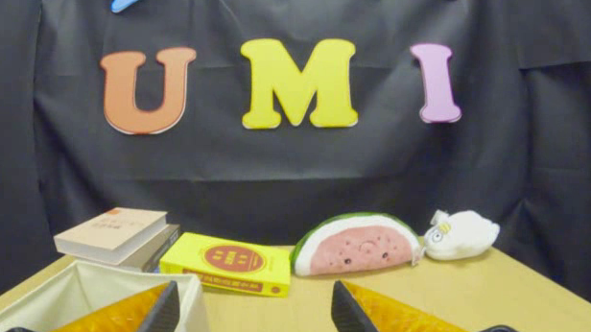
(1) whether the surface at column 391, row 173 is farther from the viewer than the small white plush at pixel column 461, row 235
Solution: yep
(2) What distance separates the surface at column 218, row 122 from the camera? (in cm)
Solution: around 91 cm
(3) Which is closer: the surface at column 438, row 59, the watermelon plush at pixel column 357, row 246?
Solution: the watermelon plush at pixel column 357, row 246
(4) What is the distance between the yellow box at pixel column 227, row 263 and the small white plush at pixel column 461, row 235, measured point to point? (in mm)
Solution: around 534 mm
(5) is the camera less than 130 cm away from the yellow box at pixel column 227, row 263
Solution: yep
